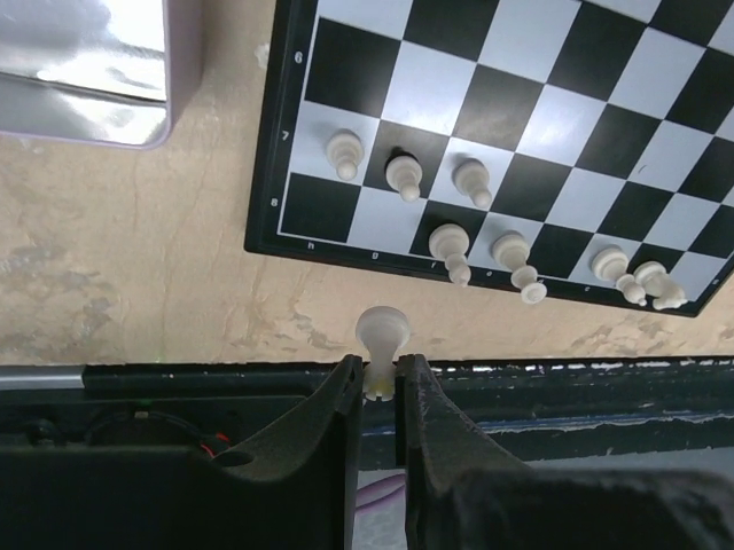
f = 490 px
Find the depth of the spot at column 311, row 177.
21.8 centimeters
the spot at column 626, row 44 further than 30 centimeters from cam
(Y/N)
N
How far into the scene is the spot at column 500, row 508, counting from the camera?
3.1 centimeters
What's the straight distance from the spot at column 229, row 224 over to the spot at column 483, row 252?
12.7 centimeters
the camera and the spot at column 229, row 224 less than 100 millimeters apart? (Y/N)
N
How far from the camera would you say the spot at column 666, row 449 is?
41.1 centimeters
